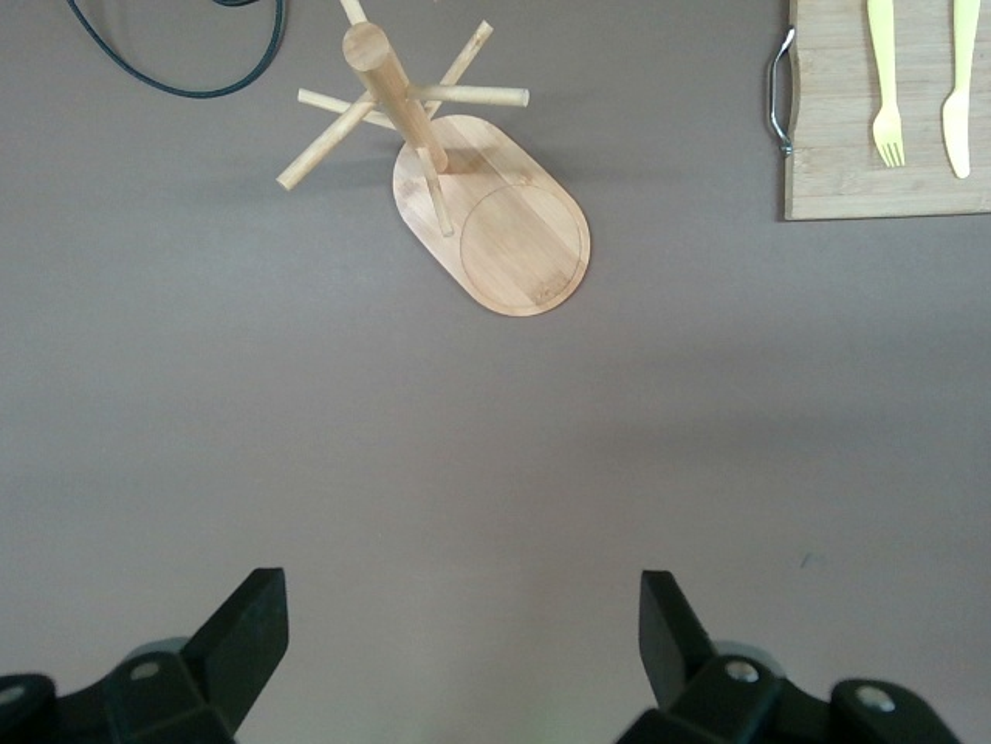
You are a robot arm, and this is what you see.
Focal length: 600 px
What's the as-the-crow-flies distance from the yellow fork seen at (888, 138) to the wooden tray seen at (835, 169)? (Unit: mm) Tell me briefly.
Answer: Approximately 54 millimeters.
